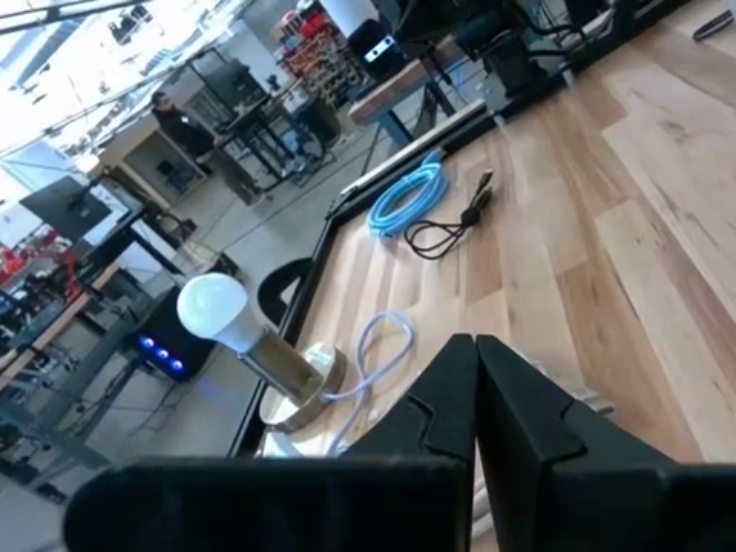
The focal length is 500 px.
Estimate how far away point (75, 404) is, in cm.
304.8
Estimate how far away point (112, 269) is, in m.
3.54
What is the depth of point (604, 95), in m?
0.58
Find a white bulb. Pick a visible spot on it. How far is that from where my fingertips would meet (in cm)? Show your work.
Where the fingertips would meet: pixel (478, 367), depth ~ 11.0 cm
White bulb: pixel (216, 313), depth ~ 42.7 cm
Ahead = object depth - fingertip depth = 42.7 - 11.0 = 31.7 cm
Right of the fingertips ~ -19.6 cm
Down from the fingertips ~ 1.0 cm
Total distance = sqrt(ahead**2 + right**2 + down**2) = sqrt(31.7**2 + (-19.6)**2 + 1.0**2) = 37.3 cm
